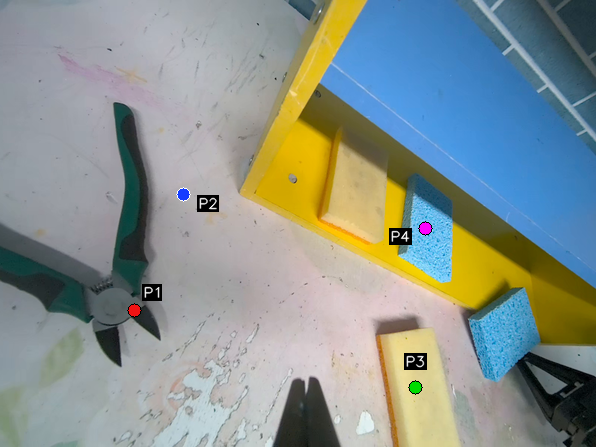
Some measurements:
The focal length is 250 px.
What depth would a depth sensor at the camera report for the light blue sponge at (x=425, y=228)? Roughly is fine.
Its depth is about 308mm.
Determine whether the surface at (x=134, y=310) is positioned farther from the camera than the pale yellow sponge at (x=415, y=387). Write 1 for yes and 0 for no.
0
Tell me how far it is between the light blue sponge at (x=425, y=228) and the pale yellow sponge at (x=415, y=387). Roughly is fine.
About 168mm.
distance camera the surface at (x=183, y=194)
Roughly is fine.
Roughly 221mm.
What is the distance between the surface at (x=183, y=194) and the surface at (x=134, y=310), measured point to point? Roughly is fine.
It comes to 96mm.
